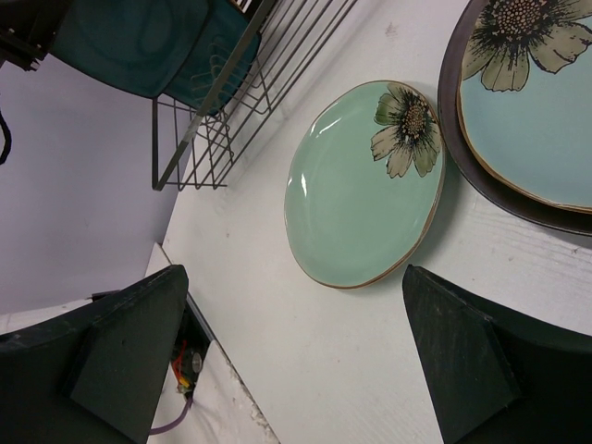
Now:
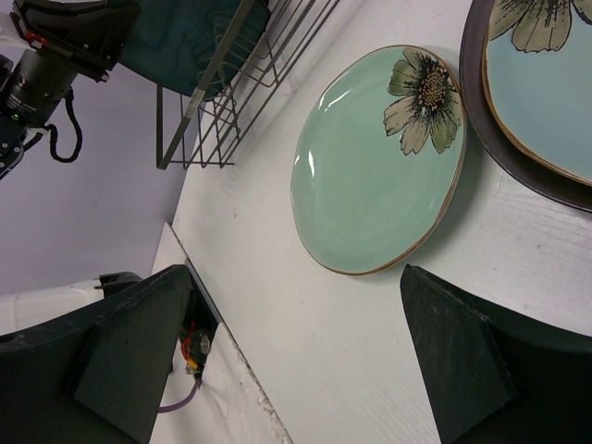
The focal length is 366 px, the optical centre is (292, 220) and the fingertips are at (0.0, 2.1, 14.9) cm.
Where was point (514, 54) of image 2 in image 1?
[484, 92]
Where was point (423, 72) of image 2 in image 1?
[406, 105]
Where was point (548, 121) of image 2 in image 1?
[513, 150]
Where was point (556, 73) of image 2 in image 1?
[518, 109]
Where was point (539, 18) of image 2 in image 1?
[503, 63]
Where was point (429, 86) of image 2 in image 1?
[411, 117]
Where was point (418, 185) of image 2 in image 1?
[403, 205]
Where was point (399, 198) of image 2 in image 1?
[387, 217]
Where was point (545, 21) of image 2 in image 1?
[508, 66]
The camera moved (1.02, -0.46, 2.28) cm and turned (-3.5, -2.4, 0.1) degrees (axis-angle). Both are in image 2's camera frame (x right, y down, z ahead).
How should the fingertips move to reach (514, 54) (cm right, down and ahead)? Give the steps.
Match in image 1: (484, 92)
Lens distortion: small
Without the rotation = (484, 92) rotated by (3.5, 2.4, -0.1) degrees = (509, 63)
Shift in y = 63 - 54 = 9 px, too small to triangulate
Depth: about 21.1 cm
Right of the camera: about 13.0 cm
Down from the camera: about -9.8 cm
From the fingertips = (right, down, depth) - fingertips = (13.0, -9.8, 21.1) - (0.0, 2.1, 14.9) = (13.0, -11.9, 6.2) cm
Between the fingers? no
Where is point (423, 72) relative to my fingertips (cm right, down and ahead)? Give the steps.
Match in image 1: (406, 105)
Lens distortion: small
Without the rotation = (406, 105) rotated by (3.5, 2.4, -0.1) degrees = (426, 78)
Shift in y = 78 - 72 = 6 px, too small to triangulate
Depth: about 27.7 cm
Right of the camera = (x - centre x) * depth / focal length = (423 - 292) * 27.7 / 366 = 9.9 cm
Down from the camera = (y - centre y) * depth / focal length = (72 - 220) * 27.7 / 366 = -11.2 cm
From the fingertips = (right, down, depth) - fingertips = (9.9, -11.2, 27.7) - (0.0, 2.1, 14.9) = (9.9, -13.3, 12.8) cm
Between the fingers? no
